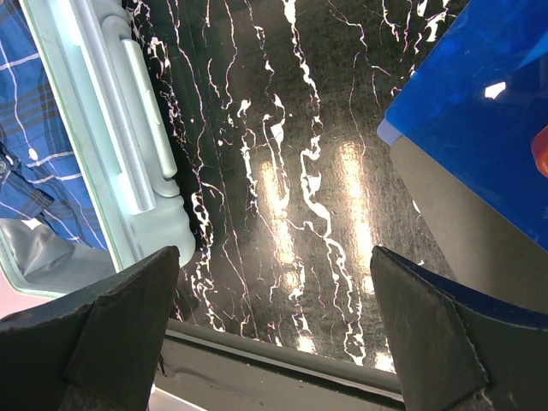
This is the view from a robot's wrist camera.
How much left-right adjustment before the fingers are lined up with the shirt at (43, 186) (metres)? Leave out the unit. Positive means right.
-0.289
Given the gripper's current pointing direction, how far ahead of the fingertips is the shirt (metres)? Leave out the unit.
0.208
